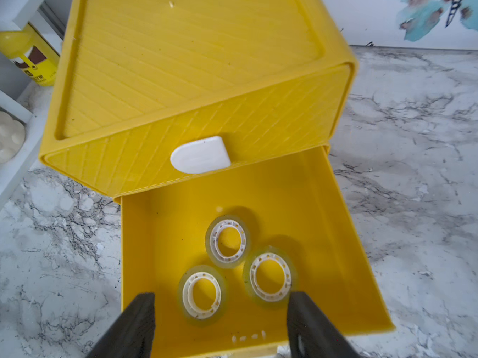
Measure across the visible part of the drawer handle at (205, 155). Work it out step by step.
True size ≈ 3.6 cm
Edges: (171, 164), (226, 150)
Size in pixels = √((226 − 171)² + (164 − 150)²) = 57 px
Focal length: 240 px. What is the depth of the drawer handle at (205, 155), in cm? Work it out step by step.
Depth = focal length × true size ÷ size in pixels = 240 × 3.6 ÷ 57 = 15.2 cm
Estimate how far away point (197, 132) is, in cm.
14.4
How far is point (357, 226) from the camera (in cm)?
28.8
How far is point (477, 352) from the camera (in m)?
0.223
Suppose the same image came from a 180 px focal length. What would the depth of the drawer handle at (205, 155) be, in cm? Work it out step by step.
Depth = focal length × true size ÷ size in pixels = 180 × 3.6 ÷ 57 = 11.4 cm
